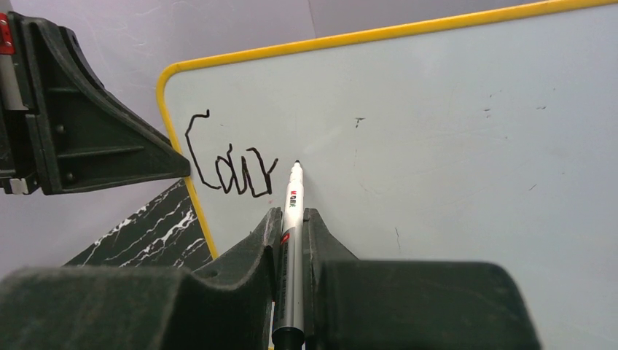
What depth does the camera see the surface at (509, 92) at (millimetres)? 164 mm
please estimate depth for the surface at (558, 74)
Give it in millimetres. 156 mm
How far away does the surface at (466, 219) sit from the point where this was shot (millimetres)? 201 mm
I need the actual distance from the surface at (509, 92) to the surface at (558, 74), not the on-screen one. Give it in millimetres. 22 mm
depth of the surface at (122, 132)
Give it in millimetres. 208 mm
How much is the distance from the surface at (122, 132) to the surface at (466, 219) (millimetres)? 231 mm
